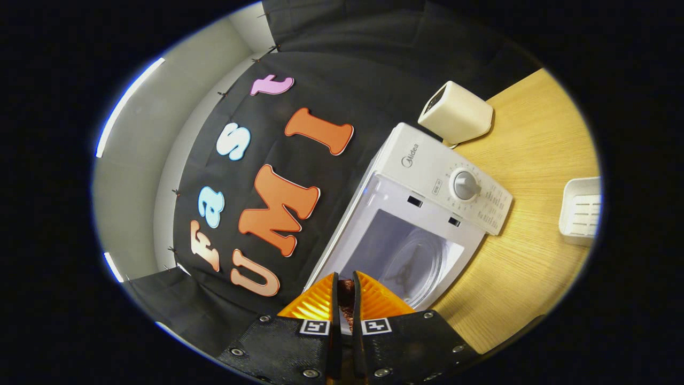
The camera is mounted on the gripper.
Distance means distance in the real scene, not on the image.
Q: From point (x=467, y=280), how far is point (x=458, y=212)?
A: around 16.1 cm
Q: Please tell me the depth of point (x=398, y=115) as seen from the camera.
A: around 69.8 cm
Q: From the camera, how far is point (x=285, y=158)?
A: around 72.9 cm
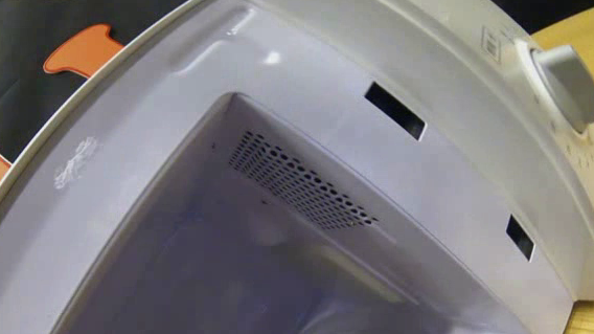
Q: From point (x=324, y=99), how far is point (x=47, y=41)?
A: around 77.6 cm
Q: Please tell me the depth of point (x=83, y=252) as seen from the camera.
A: around 5.6 cm
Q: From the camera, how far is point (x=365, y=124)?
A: around 8.4 cm
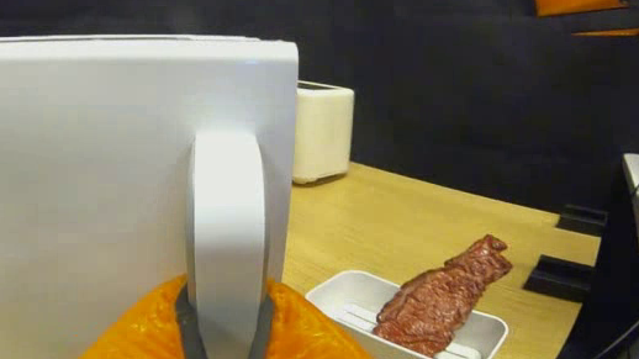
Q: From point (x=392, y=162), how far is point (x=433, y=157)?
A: around 12.5 cm
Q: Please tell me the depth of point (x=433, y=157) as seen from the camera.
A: around 107.2 cm
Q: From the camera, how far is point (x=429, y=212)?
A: around 57.4 cm
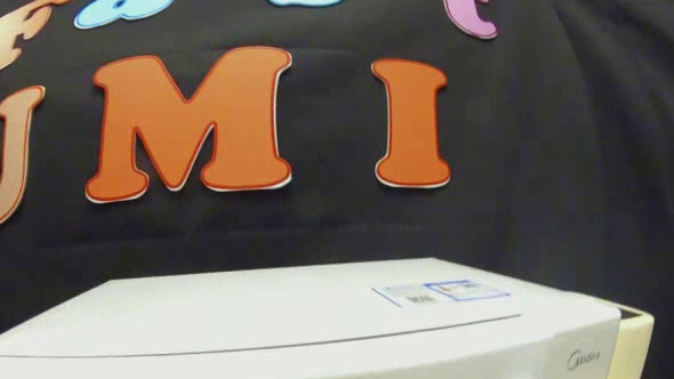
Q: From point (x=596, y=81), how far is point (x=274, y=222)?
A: around 104.7 cm
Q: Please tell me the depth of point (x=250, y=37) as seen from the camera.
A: around 67.7 cm
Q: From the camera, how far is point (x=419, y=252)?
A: around 71.2 cm
